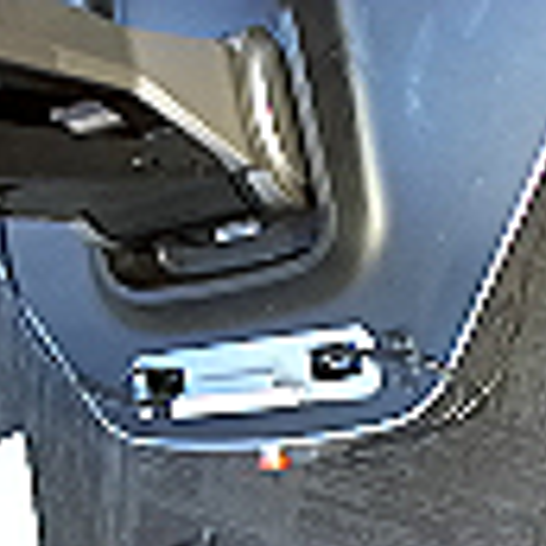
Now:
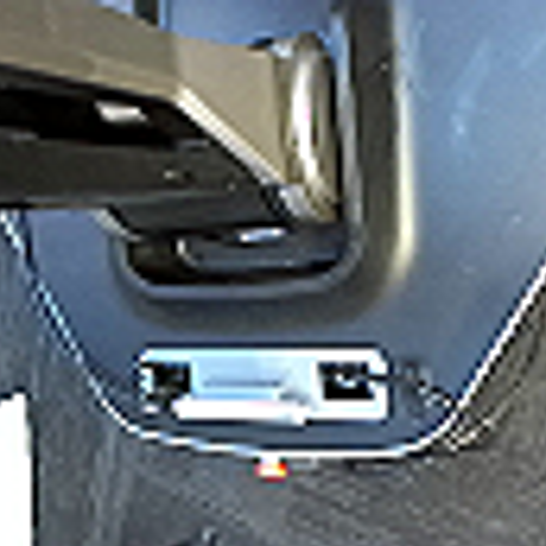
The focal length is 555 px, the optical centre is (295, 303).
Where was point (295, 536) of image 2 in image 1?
[308, 542]
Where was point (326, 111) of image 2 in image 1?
[286, 101]
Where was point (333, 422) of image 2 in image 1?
[327, 401]
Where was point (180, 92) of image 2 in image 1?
[137, 80]
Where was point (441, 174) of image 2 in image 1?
[402, 147]
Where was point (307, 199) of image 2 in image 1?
[275, 183]
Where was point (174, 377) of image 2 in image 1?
[168, 379]
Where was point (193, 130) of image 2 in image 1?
[155, 117]
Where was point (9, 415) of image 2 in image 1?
[9, 453]
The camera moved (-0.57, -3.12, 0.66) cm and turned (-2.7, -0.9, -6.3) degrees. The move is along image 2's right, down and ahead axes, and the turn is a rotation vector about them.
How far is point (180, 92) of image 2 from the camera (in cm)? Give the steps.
Same point in image 1: (137, 80)
Lens distortion: small
Without the rotation = (137, 80) rotated by (2.7, 0.9, 6.3) degrees = (170, 34)
Shift in y = 34 - 92 = -58 px
Pixels from centre = 34 - 303 = -269 px
Depth = (focal length · move down - pixels from centre · move ahead) / shift = (555 · (-3.12) - (-269) · 0.66) / (-58) = (-1731.6 - (-177.54)) / (-58) = -1554.06 / (-58) = 26.8 cm
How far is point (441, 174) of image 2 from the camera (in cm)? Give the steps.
Same point in image 1: (402, 147)
Lens distortion: small
Without the rotation = (402, 147) rotated by (2.7, 0.9, 6.3) degrees = (431, 131)
Shift in y = 131 - 174 = -43 px
Pixels from centre = 131 - 303 = -172 px
Depth = (focal length · move down - pixels from centre · move ahead) / shift = (555 · (-3.12) - (-172) · 0.66) / (-43) = (-1731.6 - (-113.52)) / (-43) = -1618.08 / (-43) = 37.6 cm
